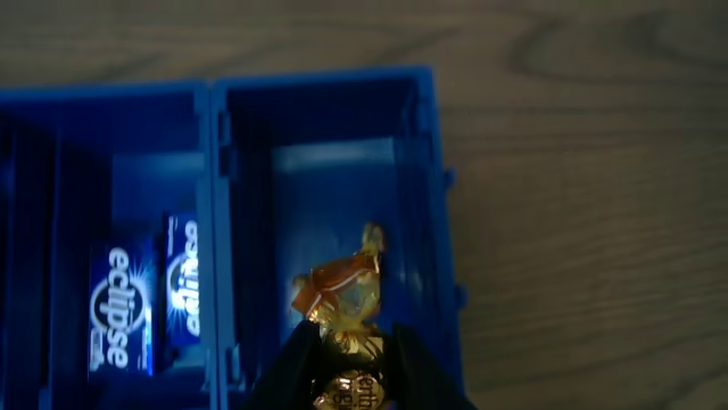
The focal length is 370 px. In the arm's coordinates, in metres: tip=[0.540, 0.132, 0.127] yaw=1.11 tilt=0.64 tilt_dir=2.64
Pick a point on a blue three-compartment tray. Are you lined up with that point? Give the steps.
Blue three-compartment tray: at (214, 229)
Spot straight below the gripper: (363, 323)
Error right in the picture ~ -0.061 m
Error up in the picture ~ 0.028 m
Picture right, in the arm's axes = (cos(yaw), sin(yaw)) = (cos(1.11), sin(1.11)) = (0.445, 0.896)
Picture up, in the arm's axes = (-sin(yaw), cos(yaw)) = (-0.896, 0.445)
Move = error right * picture right + error up * picture up = -0.061 * (0.445, 0.896) + 0.028 * (-0.896, 0.445) = (-0.052, -0.042) m
Goal = tip + move = (0.540, 0.132) + (-0.052, -0.042) = (0.488, 0.090) m
Distance to move = sqrt((-0.052)**2 + (-0.042)**2) = 0.067 m
Lined up (within 0.02 m)? 0.067 >= 0.02, so no
